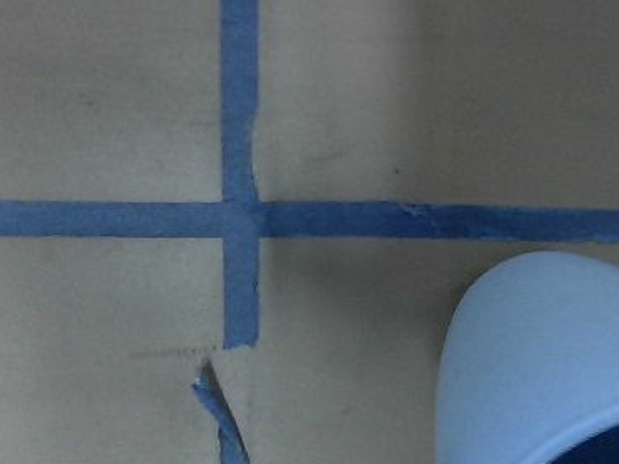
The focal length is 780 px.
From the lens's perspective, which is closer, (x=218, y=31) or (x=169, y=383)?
(x=218, y=31)

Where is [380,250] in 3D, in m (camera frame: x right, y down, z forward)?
(0.022, 0.006, 0.236)

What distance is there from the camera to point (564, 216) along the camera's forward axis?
0.760 feet

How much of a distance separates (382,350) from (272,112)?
0.263ft

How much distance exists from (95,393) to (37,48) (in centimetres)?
10.4

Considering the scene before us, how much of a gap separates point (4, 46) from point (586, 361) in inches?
7.04

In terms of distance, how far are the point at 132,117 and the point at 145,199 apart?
0.02 m

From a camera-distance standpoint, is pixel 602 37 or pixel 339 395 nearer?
pixel 602 37

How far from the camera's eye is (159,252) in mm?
239

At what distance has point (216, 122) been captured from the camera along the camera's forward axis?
0.23 meters

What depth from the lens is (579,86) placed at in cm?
22.5

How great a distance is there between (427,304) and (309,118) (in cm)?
6.7

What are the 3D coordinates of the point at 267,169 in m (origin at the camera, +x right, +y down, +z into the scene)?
(-0.012, -0.018, 0.233)

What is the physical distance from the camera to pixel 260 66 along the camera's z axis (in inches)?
8.96

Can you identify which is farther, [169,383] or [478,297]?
[169,383]

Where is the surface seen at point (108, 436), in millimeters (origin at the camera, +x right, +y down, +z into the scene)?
(-62, 64, 251)

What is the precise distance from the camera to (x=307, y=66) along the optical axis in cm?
22.7

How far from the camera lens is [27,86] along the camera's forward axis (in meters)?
0.23

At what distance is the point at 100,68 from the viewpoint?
23.0cm

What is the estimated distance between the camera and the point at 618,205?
0.757ft

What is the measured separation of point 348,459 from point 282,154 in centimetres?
10.0
